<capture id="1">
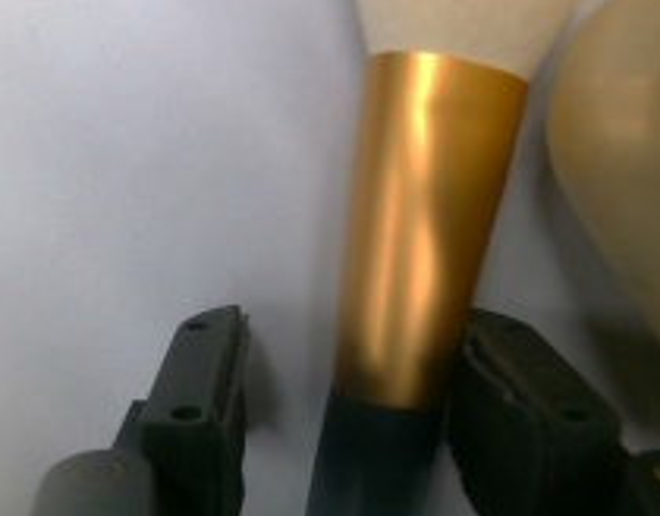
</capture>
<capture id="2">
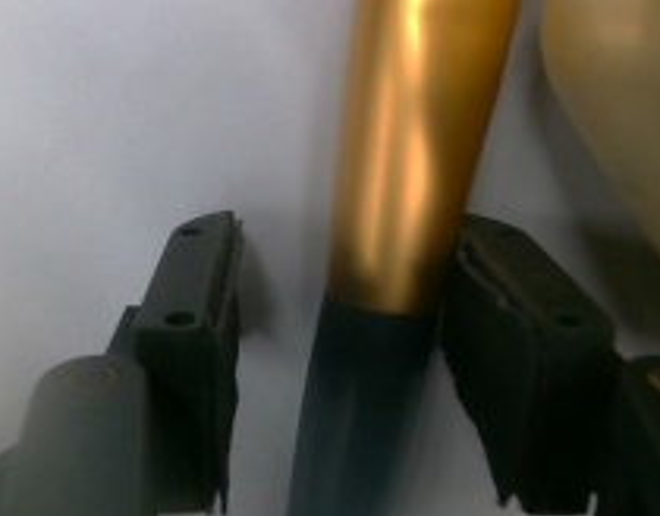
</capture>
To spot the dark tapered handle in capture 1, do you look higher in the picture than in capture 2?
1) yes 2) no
2) no
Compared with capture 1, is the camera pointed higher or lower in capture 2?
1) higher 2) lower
2) lower
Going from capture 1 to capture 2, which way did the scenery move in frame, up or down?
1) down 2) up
2) up
